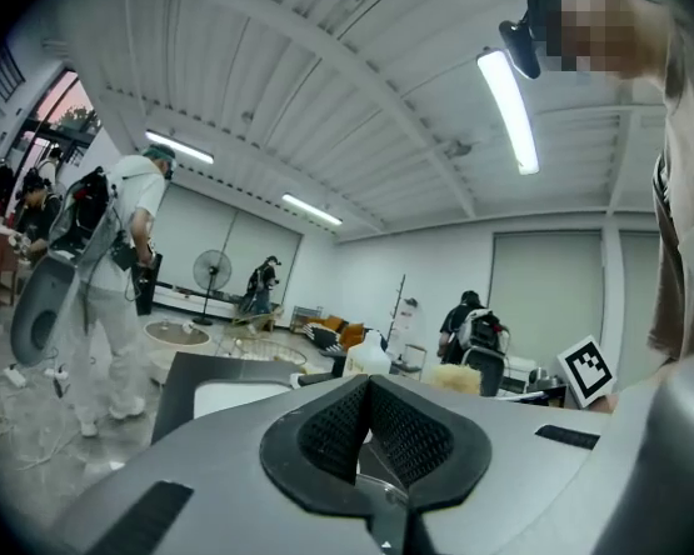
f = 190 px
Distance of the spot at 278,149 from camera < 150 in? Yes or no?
yes
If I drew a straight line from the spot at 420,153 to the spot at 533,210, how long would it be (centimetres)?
180.3 cm
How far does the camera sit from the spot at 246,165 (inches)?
119.9 in
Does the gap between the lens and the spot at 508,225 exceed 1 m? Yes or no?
yes
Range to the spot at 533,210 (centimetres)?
185.6 cm
